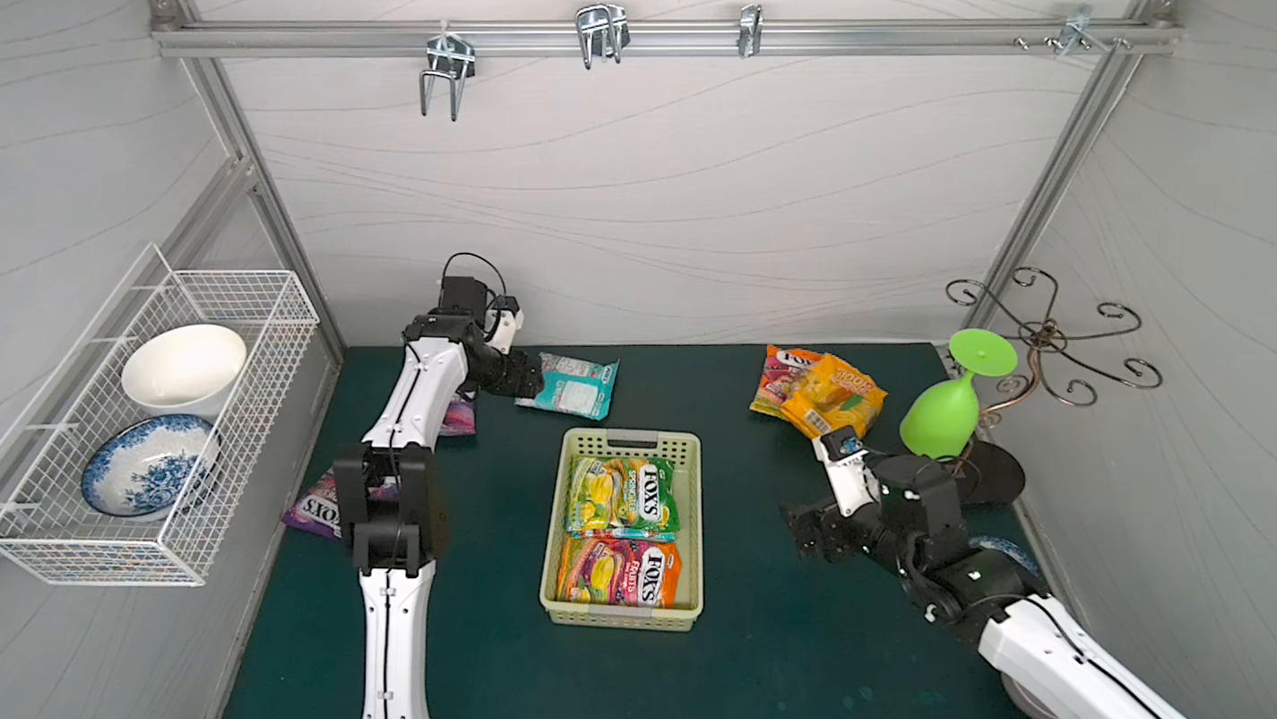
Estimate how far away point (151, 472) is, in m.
0.665
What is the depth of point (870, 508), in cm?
70.2
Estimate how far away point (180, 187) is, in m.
0.832
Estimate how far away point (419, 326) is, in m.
0.789
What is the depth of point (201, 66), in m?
0.842
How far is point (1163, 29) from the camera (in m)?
0.803
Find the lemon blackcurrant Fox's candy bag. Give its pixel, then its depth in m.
(634, 572), 0.925 m
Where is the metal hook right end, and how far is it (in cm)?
(1074, 31), 79.2 cm
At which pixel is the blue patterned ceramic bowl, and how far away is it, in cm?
(147, 468), 66.3 cm
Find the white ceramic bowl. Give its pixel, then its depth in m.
(179, 369), 0.769 m
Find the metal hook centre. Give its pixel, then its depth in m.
(607, 26), 0.783 m
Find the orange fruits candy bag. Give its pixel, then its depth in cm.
(783, 368), 119.6 cm
